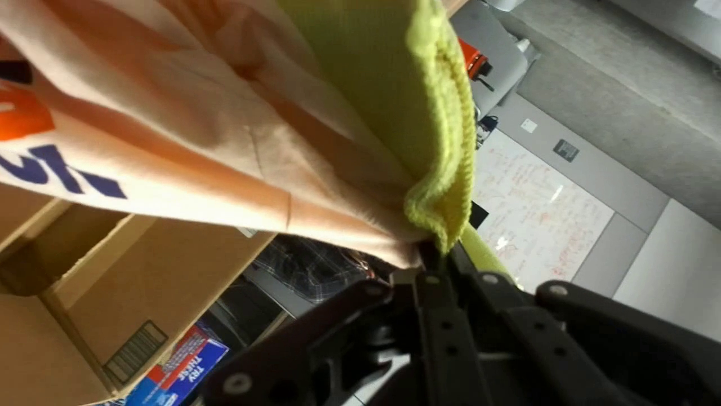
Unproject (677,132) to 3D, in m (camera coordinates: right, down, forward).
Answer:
(2.026, -0.469, 2.654)

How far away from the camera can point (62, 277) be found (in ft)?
1.798

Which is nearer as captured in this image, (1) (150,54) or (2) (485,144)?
(1) (150,54)

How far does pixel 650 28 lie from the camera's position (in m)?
2.726

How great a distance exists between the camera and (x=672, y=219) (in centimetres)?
299.3

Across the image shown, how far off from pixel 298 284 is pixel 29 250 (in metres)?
0.694

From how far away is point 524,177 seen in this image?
121.33 inches

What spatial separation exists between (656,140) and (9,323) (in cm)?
339.3

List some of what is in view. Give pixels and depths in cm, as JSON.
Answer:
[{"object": "blue carton", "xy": [186, 360], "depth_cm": 76.6}]

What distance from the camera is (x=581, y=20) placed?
274.5 centimetres

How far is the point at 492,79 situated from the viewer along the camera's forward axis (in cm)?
150.2

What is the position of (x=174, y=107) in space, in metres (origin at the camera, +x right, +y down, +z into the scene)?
(-0.065, -0.034, 0.142)

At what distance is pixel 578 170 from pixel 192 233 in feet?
10.391

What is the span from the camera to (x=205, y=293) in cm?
55.0

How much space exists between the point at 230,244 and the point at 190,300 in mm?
88

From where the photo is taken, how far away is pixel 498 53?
152.0 cm

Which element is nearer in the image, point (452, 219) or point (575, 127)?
point (452, 219)
